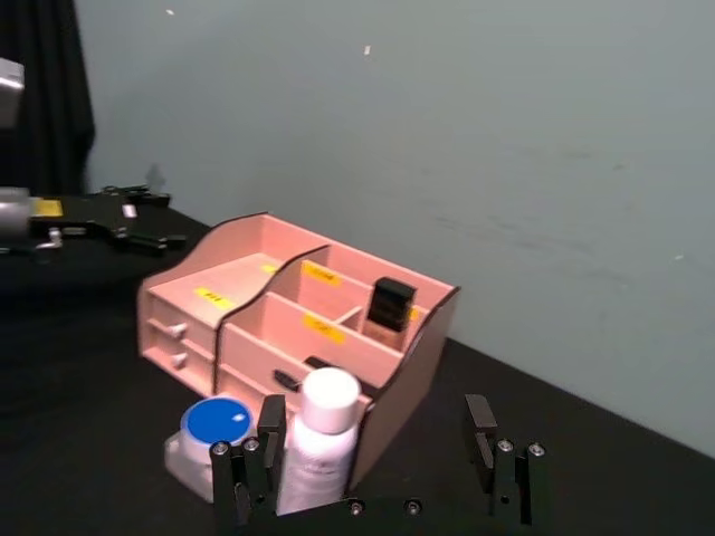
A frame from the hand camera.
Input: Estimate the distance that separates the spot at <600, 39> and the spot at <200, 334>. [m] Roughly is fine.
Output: 0.52
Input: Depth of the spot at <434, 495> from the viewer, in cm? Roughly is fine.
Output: 39
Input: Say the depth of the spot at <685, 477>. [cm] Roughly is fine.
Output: 46
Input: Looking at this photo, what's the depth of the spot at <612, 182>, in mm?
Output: 498
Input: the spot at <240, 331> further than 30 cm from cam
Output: yes
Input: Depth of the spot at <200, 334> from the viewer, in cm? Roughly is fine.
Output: 44
